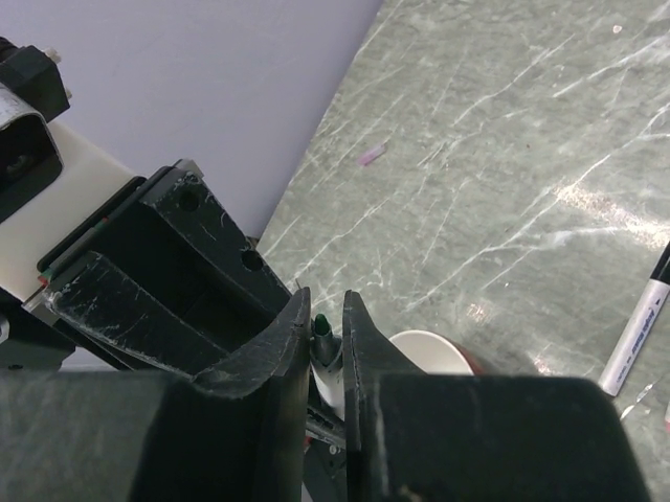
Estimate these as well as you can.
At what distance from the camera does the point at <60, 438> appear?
3.1cm
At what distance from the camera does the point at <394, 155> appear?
49.4cm
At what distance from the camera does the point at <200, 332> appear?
15.7cm
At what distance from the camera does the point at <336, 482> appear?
45.0cm
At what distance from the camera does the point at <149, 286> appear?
15.1cm
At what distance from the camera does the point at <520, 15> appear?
40.6cm
